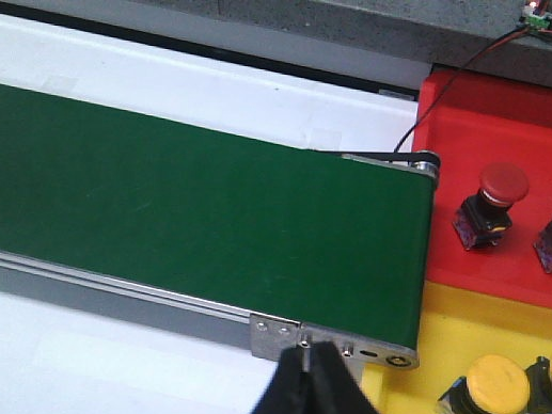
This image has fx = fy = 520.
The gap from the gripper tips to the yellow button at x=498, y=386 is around 24.3 cm.
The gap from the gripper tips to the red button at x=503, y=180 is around 34.3 cm.
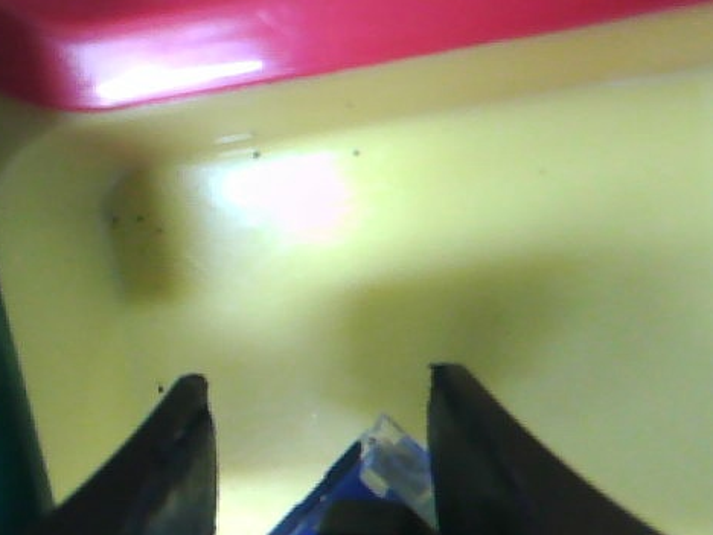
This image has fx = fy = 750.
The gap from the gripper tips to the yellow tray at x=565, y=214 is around 7.0 cm.
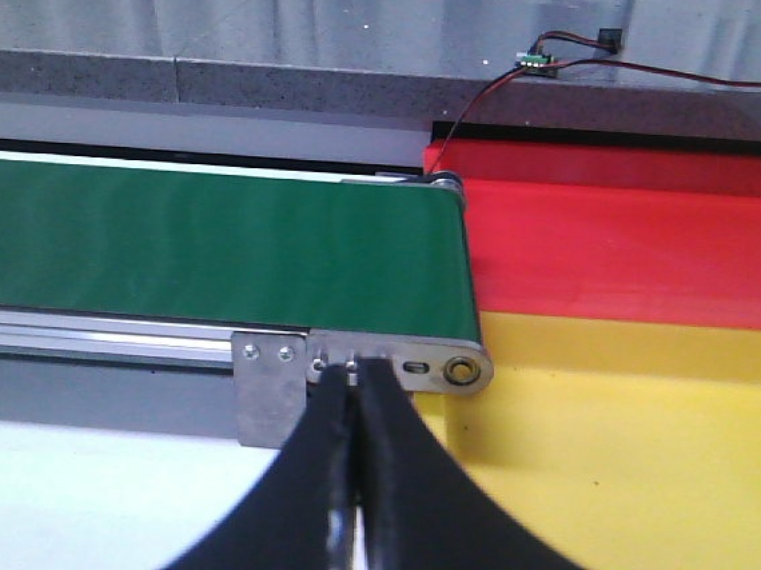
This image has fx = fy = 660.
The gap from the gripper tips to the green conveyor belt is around 23.0 cm.
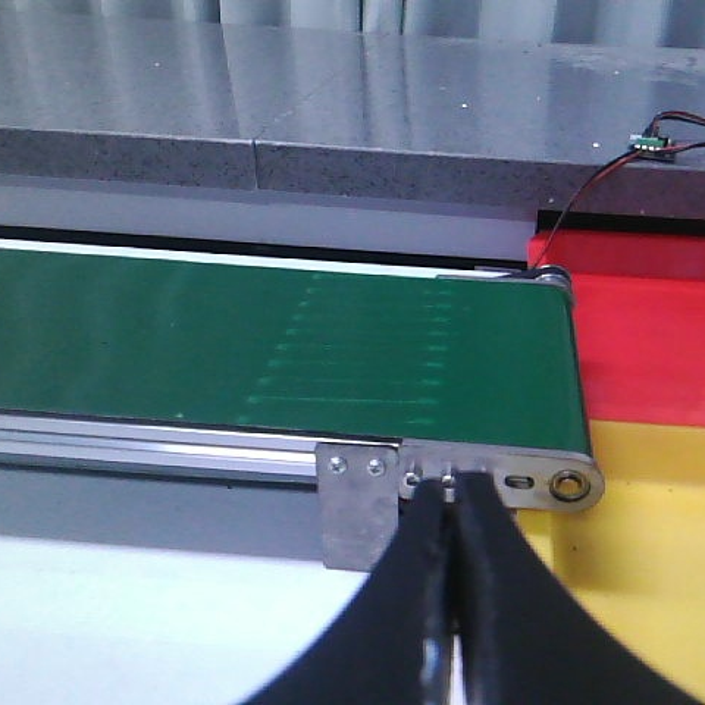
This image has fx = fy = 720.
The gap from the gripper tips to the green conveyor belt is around 22.9 cm.
